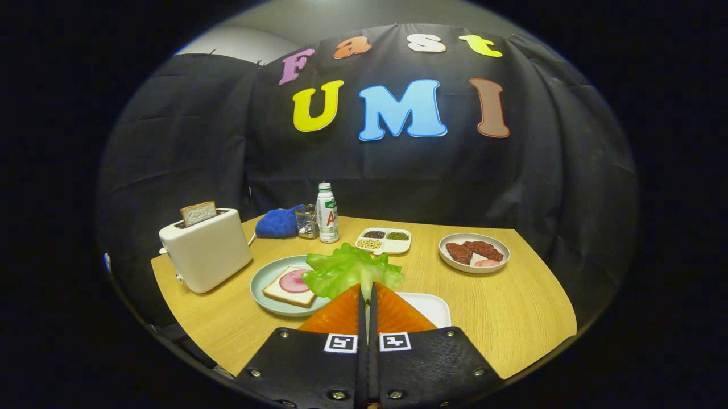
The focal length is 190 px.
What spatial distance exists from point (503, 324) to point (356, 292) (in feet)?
0.929

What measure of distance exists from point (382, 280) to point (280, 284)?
0.852 feet

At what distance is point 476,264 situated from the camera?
38.4 cm

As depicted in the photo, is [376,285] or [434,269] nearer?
[376,285]

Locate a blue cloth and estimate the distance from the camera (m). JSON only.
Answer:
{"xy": [277, 223], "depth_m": 0.600}

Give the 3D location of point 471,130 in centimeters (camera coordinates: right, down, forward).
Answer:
(37.3, -34.5, 55.1)

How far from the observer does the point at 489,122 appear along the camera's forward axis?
0.512 m

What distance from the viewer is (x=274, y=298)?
0.925ft

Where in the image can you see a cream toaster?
[206,255]

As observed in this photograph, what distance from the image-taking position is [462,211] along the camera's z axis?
66.9 centimetres

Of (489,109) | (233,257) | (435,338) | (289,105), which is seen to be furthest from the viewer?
(289,105)

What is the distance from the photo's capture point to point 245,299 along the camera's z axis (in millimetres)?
278

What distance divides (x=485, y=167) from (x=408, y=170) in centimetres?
30.2

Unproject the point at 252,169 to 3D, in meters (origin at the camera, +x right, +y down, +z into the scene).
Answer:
(-0.765, -0.318, 1.016)

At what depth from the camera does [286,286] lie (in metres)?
0.310

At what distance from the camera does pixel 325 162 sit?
81.2 cm

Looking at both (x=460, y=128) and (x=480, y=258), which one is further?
(x=460, y=128)

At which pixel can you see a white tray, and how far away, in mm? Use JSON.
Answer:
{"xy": [430, 306], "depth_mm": 279}

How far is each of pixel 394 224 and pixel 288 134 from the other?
30.01 inches

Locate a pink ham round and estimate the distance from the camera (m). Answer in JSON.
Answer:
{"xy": [294, 280], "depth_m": 0.332}

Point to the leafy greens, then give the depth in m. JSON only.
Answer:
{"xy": [350, 268], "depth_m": 0.168}

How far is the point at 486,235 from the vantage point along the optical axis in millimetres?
568

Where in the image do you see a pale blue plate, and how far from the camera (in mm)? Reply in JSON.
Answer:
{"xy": [263, 284], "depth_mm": 317}
